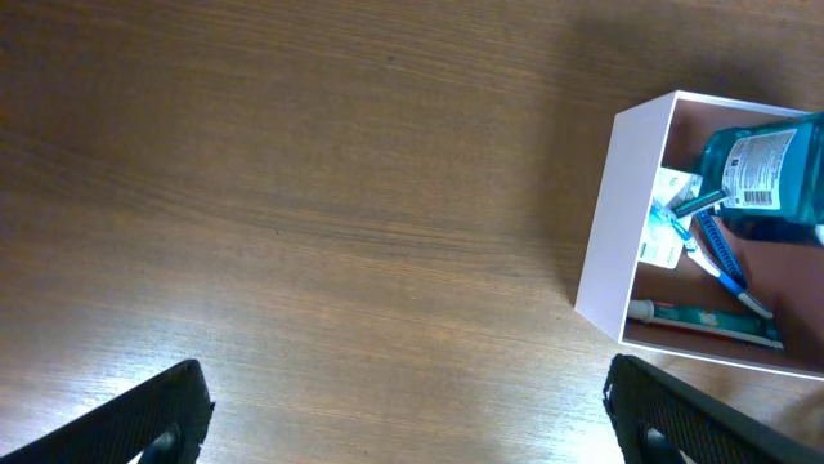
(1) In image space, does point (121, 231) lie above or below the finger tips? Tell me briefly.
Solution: Point (121, 231) appears above the finger tips in the frame.
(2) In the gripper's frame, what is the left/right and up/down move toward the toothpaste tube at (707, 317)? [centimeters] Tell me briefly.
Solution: You'd move 27.8 cm right and 17.1 cm down.
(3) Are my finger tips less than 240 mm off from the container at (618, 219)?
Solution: No
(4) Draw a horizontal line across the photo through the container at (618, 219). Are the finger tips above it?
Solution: No.
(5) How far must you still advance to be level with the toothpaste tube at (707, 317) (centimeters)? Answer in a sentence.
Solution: The fingertips would draw even with the toothpaste tube at (707, 317) after a forward move of 24.6 cm.
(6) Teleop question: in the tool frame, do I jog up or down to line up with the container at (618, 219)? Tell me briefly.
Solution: Go down.
